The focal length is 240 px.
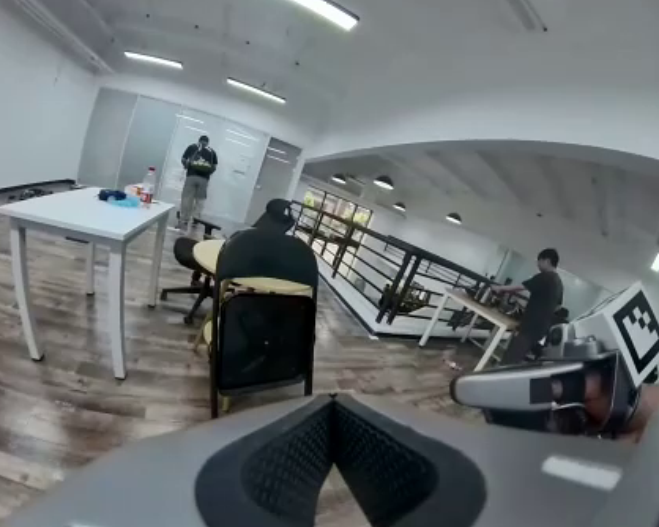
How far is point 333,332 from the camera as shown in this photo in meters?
2.203

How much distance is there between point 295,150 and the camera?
5.657 m

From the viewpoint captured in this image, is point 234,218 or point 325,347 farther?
point 234,218

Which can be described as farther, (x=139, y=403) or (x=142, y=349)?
(x=142, y=349)

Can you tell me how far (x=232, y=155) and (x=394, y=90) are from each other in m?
3.841

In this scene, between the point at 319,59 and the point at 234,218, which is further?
the point at 234,218

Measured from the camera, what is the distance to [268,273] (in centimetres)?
93.0

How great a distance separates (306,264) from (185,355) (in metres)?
0.964

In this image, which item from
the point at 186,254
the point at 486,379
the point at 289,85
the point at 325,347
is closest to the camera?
the point at 486,379

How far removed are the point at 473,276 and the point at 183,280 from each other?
3.510 metres

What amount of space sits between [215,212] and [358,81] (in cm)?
424.3

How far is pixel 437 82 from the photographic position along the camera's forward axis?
2312 millimetres

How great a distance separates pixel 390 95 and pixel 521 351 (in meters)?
3.783

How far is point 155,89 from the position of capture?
387.2 cm

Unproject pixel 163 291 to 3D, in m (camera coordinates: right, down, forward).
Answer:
(-1.300, 0.202, 1.635)

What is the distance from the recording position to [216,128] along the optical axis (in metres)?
4.789

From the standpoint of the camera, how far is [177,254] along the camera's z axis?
1.484 m

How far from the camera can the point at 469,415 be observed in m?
1.540

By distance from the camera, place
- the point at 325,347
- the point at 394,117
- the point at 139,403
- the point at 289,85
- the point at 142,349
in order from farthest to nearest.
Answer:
the point at 289,85 > the point at 394,117 > the point at 325,347 > the point at 142,349 > the point at 139,403

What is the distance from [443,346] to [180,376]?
2.905 meters

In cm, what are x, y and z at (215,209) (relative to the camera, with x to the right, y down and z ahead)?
(-272.3, -132.4, 534.3)

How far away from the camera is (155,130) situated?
420.7 centimetres

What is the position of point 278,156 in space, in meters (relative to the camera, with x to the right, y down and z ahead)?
(-1.256, -2.636, 5.579)
